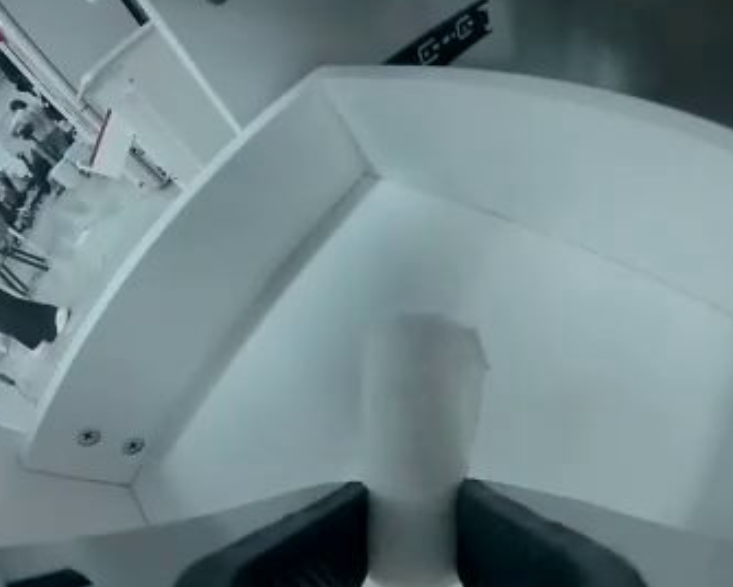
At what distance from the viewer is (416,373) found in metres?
0.098

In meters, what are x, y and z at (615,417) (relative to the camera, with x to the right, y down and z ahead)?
(0.103, 0.052, 0.109)

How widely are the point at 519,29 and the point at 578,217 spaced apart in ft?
1.179

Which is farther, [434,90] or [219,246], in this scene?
[219,246]

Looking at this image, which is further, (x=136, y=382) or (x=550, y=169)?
(x=136, y=382)

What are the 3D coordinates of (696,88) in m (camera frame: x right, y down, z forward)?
(0.423, -0.289, 0.272)

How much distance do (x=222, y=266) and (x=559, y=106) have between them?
0.191 meters

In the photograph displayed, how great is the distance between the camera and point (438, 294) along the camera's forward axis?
0.171 meters

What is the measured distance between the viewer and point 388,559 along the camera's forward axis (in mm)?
89

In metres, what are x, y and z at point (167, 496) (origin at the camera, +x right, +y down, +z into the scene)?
(-0.132, 0.125, 0.179)

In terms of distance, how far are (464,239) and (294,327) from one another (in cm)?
11.2

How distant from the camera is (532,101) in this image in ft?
0.352

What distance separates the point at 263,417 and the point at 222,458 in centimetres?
3.8

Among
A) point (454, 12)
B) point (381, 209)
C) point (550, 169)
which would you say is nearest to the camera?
point (550, 169)

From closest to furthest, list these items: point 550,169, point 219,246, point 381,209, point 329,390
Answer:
1. point 550,169
2. point 329,390
3. point 219,246
4. point 381,209

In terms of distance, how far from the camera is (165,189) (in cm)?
186.3

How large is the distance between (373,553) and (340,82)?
0.733 ft

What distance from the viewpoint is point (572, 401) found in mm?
120

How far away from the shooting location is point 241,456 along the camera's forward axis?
6.77 inches

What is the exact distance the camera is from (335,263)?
0.683 ft

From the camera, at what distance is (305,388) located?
0.577 feet

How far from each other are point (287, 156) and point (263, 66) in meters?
0.069

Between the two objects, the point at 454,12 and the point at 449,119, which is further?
the point at 454,12
